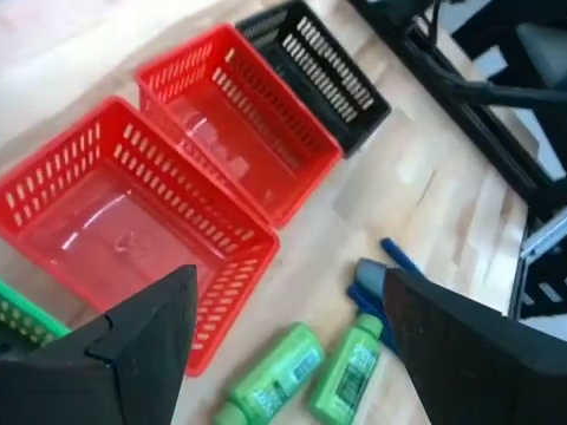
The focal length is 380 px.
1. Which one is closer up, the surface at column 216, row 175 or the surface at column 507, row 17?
The surface at column 216, row 175
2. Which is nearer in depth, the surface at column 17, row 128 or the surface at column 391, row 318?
The surface at column 391, row 318
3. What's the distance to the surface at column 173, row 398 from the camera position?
85 millimetres
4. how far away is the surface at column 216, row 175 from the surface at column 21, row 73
164 millimetres
